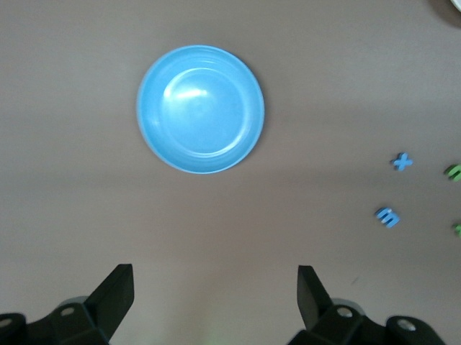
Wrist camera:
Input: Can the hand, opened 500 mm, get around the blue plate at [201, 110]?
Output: yes
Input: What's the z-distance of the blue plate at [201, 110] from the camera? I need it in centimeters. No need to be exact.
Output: 45 cm
